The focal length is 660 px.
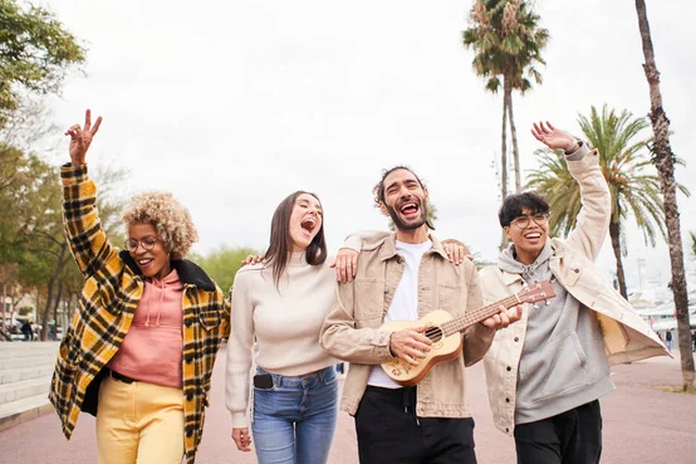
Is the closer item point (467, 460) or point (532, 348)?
point (467, 460)

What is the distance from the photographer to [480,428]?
9.58 metres

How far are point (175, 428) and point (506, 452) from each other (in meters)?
5.28

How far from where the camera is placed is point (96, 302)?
359cm

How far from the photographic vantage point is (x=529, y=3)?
2742 centimetres

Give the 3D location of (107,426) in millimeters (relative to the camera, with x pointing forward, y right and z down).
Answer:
(3502, -1279, 1035)

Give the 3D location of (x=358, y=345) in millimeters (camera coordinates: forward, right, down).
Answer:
(3143, 51, 541)

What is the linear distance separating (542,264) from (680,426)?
7124mm

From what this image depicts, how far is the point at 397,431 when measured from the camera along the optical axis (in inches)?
123

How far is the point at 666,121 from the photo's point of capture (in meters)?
14.9

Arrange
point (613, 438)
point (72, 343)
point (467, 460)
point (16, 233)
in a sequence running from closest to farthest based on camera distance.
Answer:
point (467, 460), point (72, 343), point (613, 438), point (16, 233)

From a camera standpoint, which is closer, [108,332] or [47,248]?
[108,332]

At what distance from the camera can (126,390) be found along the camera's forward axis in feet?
11.5

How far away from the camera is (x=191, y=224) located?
4.01m

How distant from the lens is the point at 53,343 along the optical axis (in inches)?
1067

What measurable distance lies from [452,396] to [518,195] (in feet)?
4.94

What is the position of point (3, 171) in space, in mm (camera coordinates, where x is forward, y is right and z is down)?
(24570, -12902, -2257)

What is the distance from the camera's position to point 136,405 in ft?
11.4

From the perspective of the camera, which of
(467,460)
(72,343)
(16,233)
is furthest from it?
(16,233)

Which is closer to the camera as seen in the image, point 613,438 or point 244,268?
point 244,268

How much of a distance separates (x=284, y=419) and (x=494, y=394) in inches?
47.7

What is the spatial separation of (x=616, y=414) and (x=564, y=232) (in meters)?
19.3

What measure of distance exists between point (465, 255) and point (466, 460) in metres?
1.05
